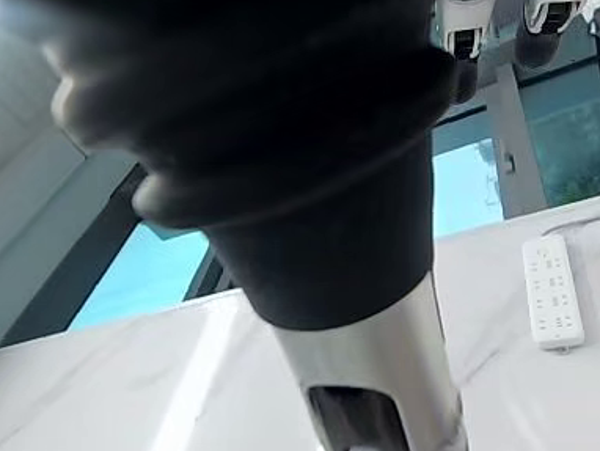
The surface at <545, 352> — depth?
61.7 centimeters

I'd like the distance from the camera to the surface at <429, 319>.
7.5 centimeters

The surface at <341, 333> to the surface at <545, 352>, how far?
65.7 centimeters

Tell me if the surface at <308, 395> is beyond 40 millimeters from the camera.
yes

